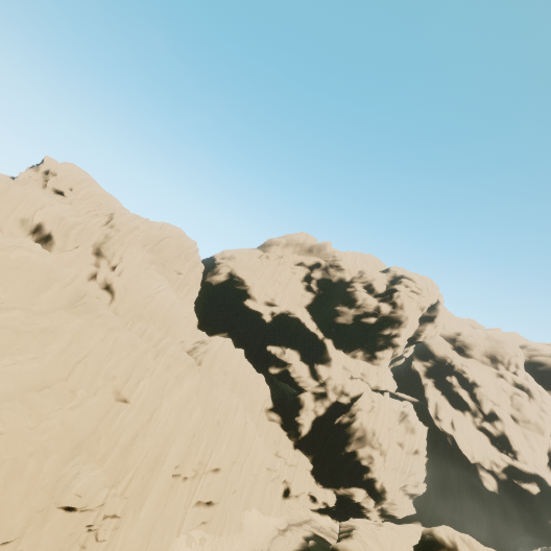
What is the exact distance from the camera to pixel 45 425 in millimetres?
16673

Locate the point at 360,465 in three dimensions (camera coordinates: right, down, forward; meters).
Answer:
(11.13, 25.34, 45.78)

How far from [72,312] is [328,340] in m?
37.6

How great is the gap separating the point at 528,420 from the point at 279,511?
45.5m

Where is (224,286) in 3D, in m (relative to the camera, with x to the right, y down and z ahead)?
(-8.86, 1.93, 56.99)

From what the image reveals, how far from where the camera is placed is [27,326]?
18403mm

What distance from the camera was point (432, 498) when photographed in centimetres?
5077

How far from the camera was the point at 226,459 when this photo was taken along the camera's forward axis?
29577 millimetres

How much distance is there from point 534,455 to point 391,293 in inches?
1222

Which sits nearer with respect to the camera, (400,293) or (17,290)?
(17,290)

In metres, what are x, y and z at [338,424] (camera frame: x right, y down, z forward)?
(8.17, 19.66, 45.16)

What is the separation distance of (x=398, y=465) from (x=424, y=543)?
3008cm

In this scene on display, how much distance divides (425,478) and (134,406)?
4905 cm

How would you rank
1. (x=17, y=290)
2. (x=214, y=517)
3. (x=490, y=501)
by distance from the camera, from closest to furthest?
(x=17, y=290) → (x=214, y=517) → (x=490, y=501)

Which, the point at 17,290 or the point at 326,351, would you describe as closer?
the point at 17,290

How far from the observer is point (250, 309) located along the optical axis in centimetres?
5542

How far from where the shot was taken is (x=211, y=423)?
1218 inches

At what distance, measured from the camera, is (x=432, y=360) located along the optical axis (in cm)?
7155

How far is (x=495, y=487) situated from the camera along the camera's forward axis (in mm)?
49904

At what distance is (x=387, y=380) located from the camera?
51193 mm

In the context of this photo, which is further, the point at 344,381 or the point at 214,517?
the point at 344,381

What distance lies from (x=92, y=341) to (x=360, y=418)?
117 ft

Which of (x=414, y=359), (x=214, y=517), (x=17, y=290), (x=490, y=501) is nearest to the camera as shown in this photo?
(x=17, y=290)
